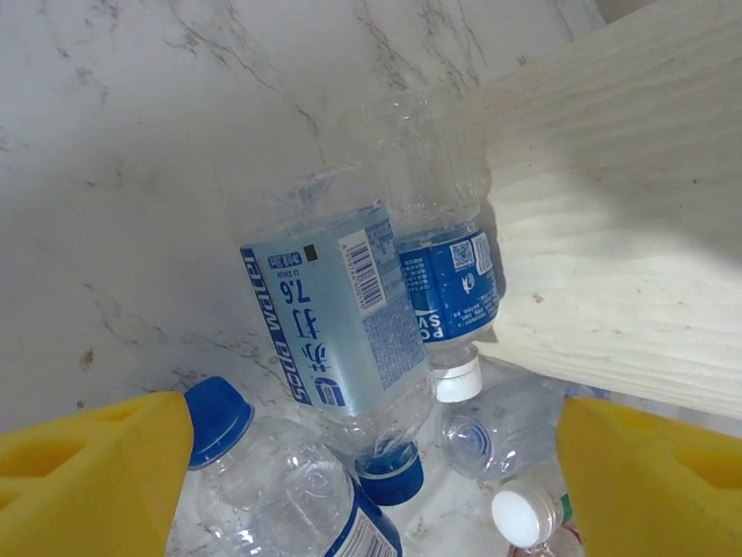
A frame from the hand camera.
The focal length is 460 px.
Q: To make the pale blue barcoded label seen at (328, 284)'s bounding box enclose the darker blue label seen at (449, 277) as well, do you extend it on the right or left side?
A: Right.
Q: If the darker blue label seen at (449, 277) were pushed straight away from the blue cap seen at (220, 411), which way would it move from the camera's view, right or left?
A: Right.
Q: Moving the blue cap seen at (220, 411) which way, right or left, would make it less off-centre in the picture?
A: Right.
